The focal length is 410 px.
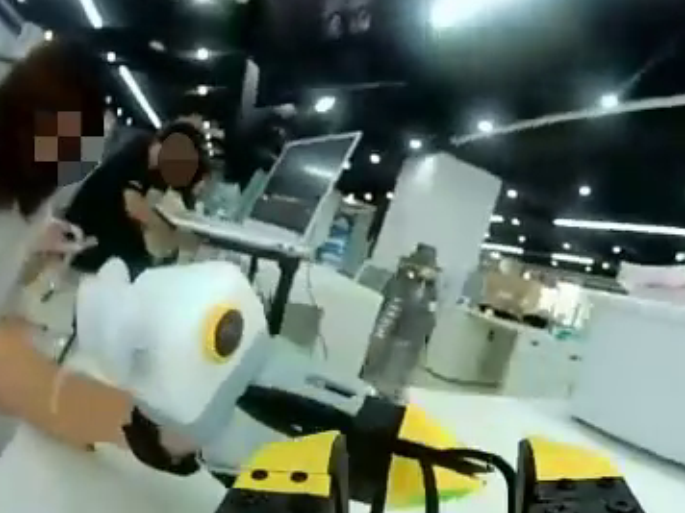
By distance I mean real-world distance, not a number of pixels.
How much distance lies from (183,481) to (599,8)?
306.7cm

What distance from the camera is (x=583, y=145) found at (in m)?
3.731

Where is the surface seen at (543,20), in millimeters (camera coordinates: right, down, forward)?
(1376, -1762, 2347)

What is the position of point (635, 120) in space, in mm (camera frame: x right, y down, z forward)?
(2655, -1297, 2896)

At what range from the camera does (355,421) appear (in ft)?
0.628

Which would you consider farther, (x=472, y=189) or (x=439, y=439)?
(x=472, y=189)

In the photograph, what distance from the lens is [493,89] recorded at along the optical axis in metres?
3.519

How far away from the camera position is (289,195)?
2.895ft

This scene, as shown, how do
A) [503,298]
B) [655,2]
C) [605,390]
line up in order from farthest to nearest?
[503,298]
[655,2]
[605,390]

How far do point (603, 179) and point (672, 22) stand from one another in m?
2.800

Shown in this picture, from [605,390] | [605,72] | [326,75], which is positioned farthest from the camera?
[605,72]

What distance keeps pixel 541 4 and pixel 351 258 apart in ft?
12.916

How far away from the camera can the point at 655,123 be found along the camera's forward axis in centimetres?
276.8

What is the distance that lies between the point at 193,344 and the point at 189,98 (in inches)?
231.04

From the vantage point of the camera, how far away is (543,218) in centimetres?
497.2

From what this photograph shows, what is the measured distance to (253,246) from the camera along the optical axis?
733mm

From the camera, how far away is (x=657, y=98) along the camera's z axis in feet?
7.338

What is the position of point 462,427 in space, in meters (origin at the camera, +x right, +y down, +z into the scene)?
(0.170, 0.262, 0.558)

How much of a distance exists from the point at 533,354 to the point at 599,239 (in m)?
2.787

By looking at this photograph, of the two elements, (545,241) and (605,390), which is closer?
(605,390)

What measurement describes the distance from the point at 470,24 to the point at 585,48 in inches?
37.63

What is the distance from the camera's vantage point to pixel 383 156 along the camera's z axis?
5466mm

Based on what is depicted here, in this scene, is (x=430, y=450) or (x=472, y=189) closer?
(x=430, y=450)
